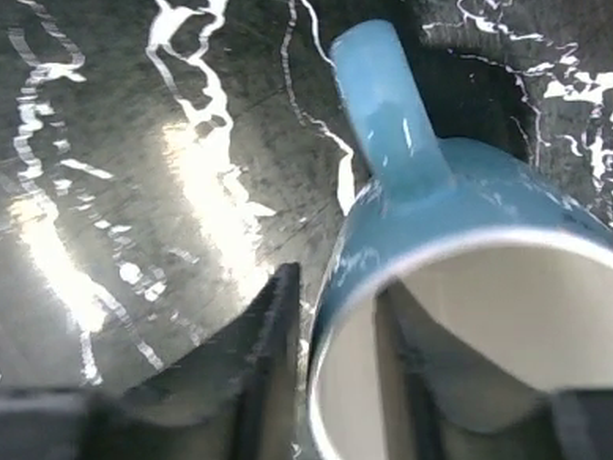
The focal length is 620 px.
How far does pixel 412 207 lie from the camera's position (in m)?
0.133

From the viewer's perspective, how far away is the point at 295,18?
199mm

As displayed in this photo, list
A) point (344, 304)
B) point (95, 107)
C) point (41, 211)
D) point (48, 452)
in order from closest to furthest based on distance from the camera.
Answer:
point (48, 452) → point (344, 304) → point (95, 107) → point (41, 211)

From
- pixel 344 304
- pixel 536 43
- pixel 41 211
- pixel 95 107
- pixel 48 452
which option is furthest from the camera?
pixel 41 211

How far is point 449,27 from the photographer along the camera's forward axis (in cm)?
19.6

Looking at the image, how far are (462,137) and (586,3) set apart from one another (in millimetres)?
58

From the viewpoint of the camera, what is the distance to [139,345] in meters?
0.264

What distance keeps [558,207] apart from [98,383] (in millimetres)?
217

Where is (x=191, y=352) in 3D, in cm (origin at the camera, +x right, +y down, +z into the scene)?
(-1.7, 1.8, 9.5)

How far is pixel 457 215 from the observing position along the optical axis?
0.125 m

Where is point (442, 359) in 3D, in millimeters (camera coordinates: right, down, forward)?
(21, 20, 93)

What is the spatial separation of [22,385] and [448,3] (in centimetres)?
23.6

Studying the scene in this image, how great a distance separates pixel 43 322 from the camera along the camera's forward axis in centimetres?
26.2

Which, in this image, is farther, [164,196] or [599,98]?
[164,196]

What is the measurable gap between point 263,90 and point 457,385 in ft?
0.493

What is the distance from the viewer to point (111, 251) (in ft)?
0.802

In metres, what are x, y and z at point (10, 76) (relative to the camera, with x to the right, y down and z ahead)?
(-0.102, -0.053, 0.216)

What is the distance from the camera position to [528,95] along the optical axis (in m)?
0.204

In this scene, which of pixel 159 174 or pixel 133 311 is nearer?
pixel 159 174

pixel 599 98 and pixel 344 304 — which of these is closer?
pixel 344 304

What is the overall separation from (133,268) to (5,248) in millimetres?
50

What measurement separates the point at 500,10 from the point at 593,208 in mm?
81

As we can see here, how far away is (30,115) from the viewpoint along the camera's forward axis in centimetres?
22.2
